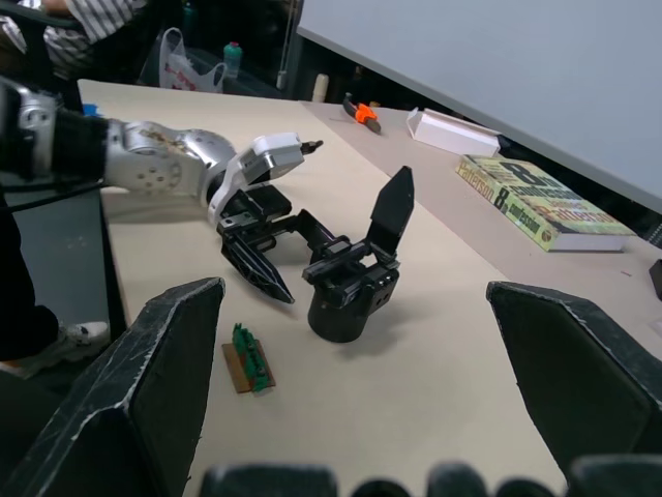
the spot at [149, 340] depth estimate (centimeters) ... 6.7
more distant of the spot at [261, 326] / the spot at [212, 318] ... spot at [261, 326]
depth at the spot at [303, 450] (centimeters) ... 23.3
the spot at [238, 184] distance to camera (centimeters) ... 34.4
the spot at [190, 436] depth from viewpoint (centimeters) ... 7.7
